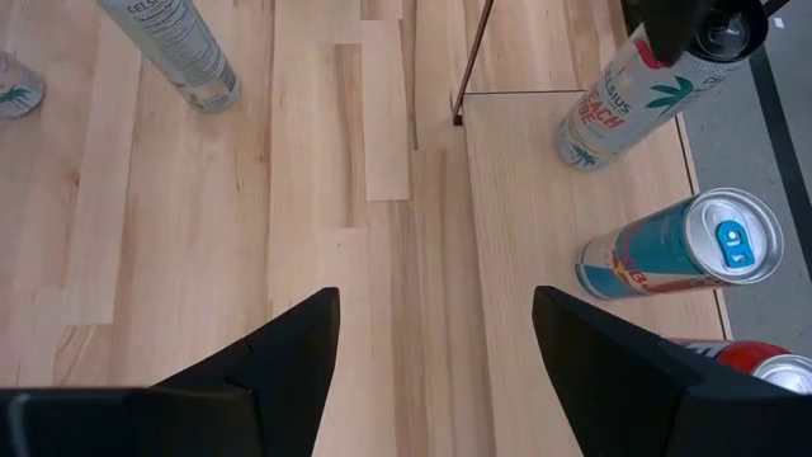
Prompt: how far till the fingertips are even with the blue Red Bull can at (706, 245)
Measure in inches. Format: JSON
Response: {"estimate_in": 4.1}

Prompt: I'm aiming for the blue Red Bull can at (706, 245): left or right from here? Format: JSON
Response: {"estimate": "right"}

